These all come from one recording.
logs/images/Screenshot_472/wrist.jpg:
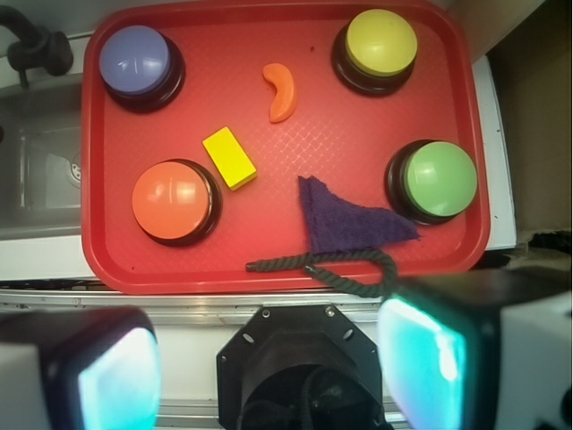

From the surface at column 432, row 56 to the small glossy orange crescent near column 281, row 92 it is 17.8 cm.
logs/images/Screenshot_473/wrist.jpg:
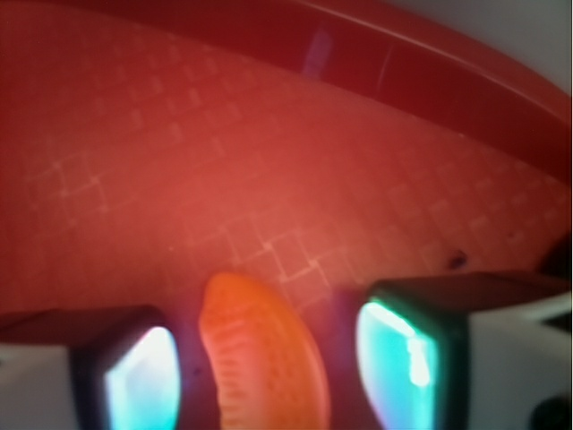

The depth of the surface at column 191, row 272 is 6.5 cm.
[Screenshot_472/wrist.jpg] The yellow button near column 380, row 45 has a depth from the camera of 28.0 cm.
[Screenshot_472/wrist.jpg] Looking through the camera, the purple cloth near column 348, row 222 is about 29.1 cm away.
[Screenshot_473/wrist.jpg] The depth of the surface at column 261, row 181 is 6.9 cm.
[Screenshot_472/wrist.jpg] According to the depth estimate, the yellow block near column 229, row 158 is 29.7 cm from the camera.
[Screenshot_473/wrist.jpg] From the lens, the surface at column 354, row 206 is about 6.9 cm away.
